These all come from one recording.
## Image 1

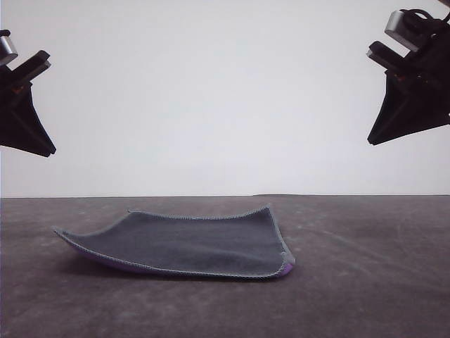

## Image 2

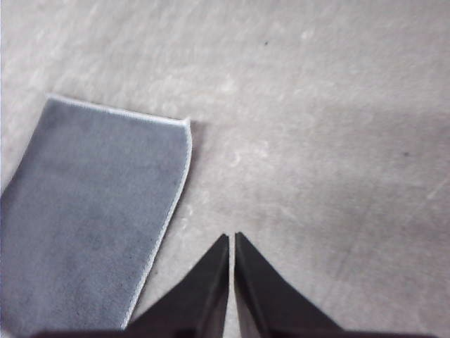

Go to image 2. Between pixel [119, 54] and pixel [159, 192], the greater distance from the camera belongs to pixel [119, 54].
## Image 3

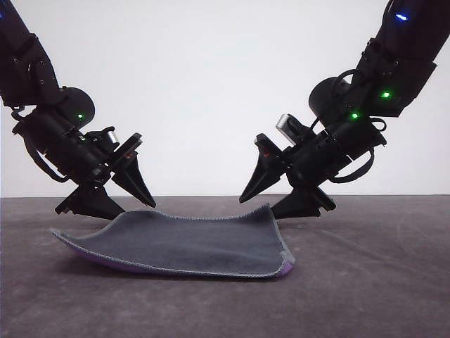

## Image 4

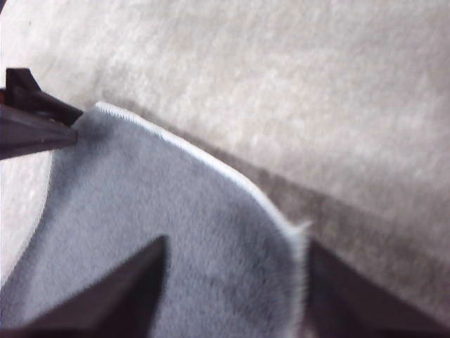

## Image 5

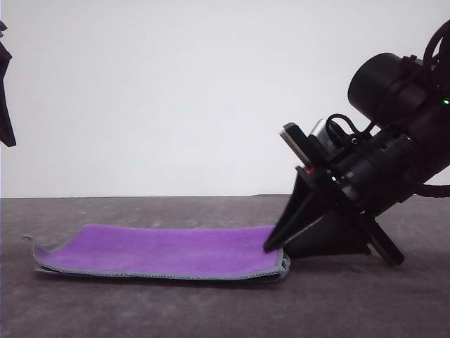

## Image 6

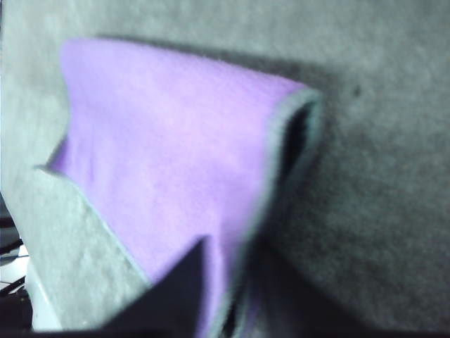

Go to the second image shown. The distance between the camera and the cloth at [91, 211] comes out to 0.32 m.
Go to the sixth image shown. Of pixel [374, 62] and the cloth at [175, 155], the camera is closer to pixel [374, 62].
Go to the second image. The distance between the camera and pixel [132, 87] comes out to 0.37 m.
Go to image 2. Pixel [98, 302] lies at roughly 0.28 m from the camera.
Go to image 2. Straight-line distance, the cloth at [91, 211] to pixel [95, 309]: 0.09 m.
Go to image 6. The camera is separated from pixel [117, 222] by 0.21 m.
